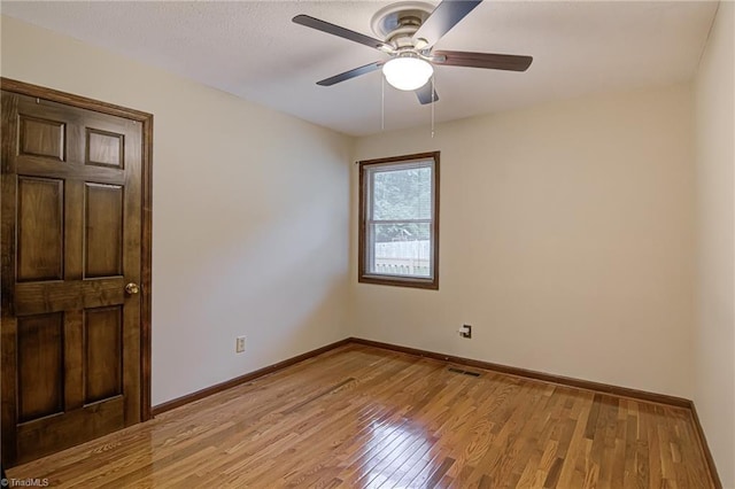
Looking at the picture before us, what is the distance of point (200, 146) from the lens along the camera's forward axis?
3102 millimetres

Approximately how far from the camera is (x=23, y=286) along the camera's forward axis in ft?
7.32

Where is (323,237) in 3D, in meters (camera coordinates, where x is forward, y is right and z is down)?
(4.34, -0.48, -0.08)

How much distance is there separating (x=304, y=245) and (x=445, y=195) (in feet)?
4.97

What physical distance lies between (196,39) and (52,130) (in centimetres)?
98

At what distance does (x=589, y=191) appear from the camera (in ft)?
10.8

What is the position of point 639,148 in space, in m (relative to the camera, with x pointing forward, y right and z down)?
(3.10, 2.10, -0.74)

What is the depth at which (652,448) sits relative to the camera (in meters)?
2.41

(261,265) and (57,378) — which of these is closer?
(57,378)

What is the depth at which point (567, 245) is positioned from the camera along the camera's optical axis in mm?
3406

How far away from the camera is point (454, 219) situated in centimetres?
404

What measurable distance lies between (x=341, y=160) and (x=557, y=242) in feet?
7.95

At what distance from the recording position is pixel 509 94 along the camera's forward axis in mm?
3270

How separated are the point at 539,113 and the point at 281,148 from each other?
7.71 ft

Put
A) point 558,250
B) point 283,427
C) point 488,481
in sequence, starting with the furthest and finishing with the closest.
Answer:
point 558,250 → point 283,427 → point 488,481

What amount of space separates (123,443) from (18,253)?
1.27m

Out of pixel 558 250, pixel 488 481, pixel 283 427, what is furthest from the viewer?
pixel 558 250

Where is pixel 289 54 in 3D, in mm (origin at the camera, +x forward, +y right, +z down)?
(2576, -497, -1219)

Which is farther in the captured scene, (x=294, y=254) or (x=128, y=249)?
(x=294, y=254)

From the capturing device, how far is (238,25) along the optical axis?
2.23 meters

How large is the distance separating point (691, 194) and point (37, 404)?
4.45 metres

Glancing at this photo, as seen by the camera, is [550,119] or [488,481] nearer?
[488,481]

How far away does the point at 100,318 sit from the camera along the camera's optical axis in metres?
2.55
